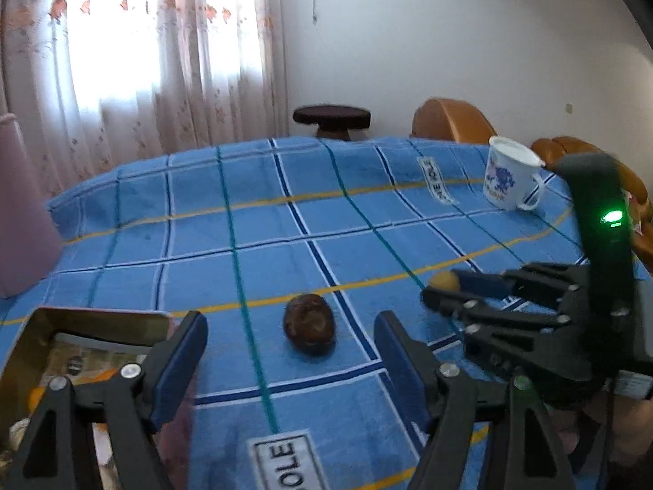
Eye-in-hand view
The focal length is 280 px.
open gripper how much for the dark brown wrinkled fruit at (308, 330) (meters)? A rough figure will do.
0.04
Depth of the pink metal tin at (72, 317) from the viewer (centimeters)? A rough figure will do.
16
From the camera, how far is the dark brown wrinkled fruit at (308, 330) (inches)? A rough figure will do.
7
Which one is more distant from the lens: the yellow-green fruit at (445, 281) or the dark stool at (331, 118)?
dark stool
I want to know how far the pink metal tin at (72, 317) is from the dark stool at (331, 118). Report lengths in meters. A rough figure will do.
1.98
